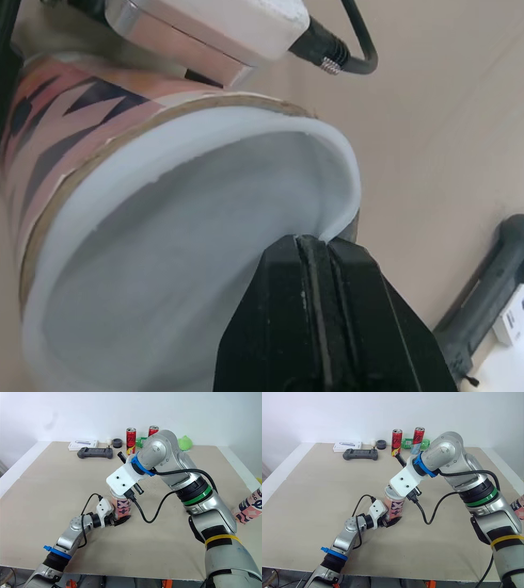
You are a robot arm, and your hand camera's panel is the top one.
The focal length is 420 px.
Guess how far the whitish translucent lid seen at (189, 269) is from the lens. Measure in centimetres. 9.7cm
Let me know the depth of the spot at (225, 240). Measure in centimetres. 9.7cm
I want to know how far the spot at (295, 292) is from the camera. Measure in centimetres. 6.8cm
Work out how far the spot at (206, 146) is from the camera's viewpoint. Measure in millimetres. 69mm
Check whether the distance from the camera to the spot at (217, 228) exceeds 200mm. nope
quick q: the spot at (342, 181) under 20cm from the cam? yep
